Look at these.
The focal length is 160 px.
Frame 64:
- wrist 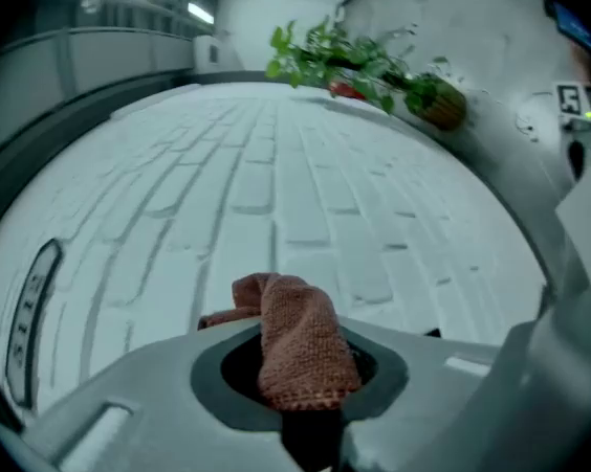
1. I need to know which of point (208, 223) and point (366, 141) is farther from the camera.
Point (366, 141).
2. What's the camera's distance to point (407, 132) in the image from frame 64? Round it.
84 cm.
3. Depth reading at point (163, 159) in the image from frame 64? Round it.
25 cm.
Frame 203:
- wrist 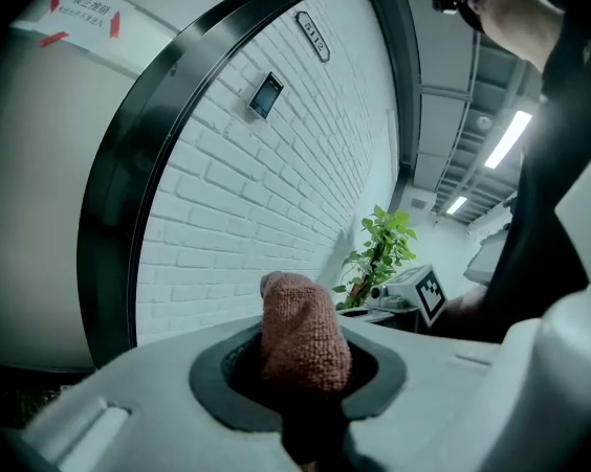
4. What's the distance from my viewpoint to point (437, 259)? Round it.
346 cm.
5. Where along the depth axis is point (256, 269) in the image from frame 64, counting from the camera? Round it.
15 cm.
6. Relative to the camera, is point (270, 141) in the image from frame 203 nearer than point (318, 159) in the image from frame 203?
Yes.
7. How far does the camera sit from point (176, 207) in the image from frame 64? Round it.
18 cm.
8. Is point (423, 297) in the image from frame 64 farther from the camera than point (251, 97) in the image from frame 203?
No.
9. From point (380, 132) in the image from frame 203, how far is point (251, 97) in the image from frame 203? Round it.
150 cm.
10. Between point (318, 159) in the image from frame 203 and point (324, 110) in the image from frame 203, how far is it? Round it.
25 cm.
